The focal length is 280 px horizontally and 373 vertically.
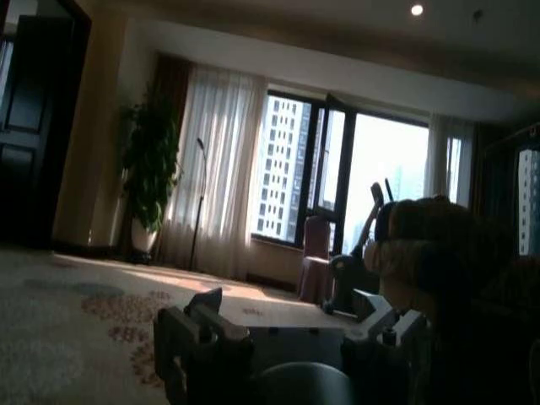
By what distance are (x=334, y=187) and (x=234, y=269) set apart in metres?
1.802

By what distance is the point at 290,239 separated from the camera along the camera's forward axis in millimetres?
4279

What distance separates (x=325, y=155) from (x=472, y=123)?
7.365ft

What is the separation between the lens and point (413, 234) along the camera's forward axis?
6.773 feet

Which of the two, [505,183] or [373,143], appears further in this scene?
[373,143]

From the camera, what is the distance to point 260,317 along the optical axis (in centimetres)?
234.0

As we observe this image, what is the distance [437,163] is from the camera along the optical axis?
408.7cm

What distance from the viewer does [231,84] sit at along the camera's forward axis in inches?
168.97

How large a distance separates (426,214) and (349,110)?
2561 millimetres

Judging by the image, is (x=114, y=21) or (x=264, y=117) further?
(x=264, y=117)

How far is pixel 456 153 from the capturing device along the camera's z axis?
4180 mm

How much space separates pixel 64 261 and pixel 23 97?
1649 mm

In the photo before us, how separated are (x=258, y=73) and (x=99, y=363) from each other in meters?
3.654

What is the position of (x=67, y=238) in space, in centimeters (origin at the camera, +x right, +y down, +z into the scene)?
(-236.9, 27.6, 315.6)

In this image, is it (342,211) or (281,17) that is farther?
(342,211)

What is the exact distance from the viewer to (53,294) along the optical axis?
71.10 inches

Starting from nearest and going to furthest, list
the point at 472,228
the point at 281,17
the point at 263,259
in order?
the point at 472,228
the point at 281,17
the point at 263,259

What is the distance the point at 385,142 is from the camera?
4.363 metres

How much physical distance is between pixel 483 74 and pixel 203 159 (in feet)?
12.144

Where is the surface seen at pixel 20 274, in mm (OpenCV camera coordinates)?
(-1905, 386, 2068)

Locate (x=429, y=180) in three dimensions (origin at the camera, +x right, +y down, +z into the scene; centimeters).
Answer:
(238.1, -30.2, 411.6)

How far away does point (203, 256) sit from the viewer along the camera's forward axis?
13.256ft

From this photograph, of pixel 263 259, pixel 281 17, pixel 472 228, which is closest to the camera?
pixel 472 228
